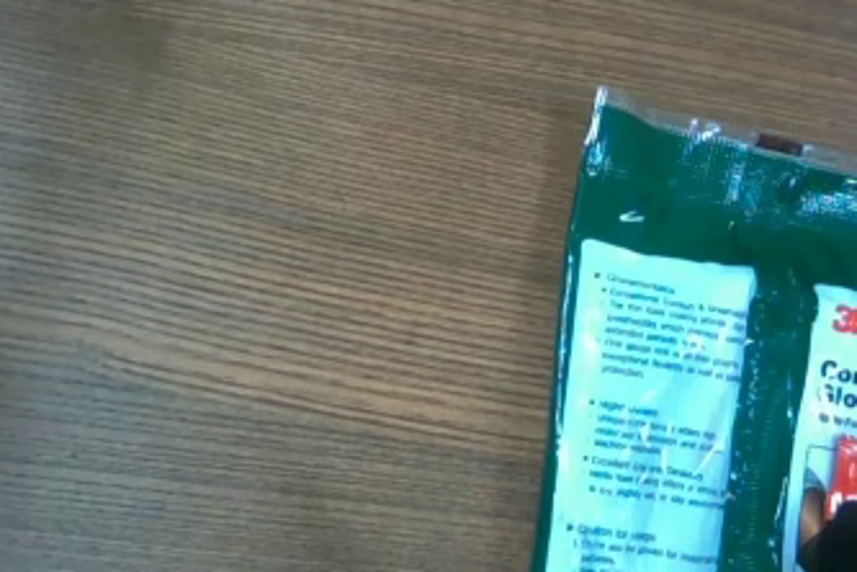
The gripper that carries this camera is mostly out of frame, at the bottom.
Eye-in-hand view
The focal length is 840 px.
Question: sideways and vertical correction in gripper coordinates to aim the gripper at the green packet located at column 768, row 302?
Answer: right by 10.8 centimetres, down by 4.5 centimetres

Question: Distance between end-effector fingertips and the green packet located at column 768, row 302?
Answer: 18.2 centimetres

